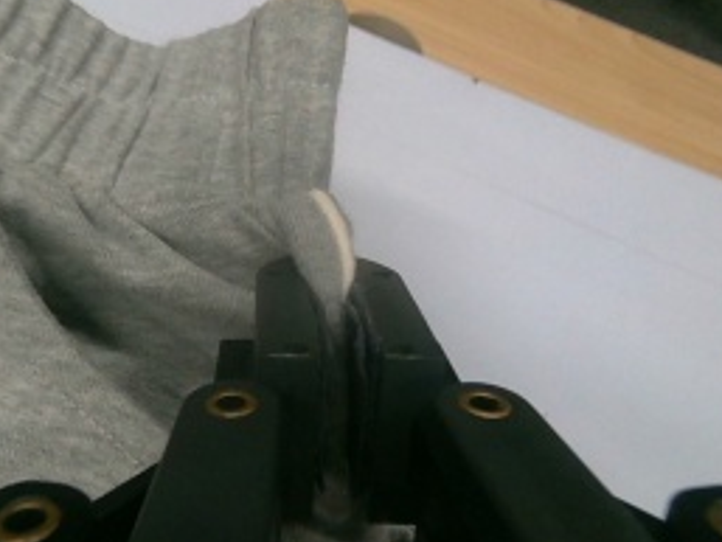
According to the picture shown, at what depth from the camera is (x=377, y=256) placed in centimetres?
21.5

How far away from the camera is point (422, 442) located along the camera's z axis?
77 mm

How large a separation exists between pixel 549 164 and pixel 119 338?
177 millimetres

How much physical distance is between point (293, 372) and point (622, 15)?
5.023 ft

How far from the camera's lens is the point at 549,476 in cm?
6.3

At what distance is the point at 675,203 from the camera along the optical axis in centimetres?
25.7

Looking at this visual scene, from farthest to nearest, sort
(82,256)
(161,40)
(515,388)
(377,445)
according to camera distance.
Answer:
(161,40) → (515,388) → (82,256) → (377,445)

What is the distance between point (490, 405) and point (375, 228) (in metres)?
0.147

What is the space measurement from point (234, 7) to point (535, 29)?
0.145 m

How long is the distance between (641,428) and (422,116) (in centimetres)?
13.6

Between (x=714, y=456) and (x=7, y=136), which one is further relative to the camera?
(x=714, y=456)

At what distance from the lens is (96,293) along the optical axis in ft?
0.540

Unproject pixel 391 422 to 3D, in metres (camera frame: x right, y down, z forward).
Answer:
(0.004, 0.020, 0.081)

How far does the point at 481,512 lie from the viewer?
0.205 ft

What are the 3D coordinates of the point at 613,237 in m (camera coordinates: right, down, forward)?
(0.092, -0.012, 0.242)

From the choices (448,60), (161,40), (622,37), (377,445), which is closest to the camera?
(377,445)

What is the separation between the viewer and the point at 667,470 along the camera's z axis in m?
0.203

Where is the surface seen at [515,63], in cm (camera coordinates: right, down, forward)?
(6.8, -9.3, 29.0)

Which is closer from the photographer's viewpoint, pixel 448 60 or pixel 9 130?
pixel 9 130

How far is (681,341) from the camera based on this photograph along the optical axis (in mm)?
227

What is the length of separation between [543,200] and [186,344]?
14.8 centimetres

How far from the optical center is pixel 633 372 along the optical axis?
216mm

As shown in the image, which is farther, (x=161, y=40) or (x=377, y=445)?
(x=161, y=40)
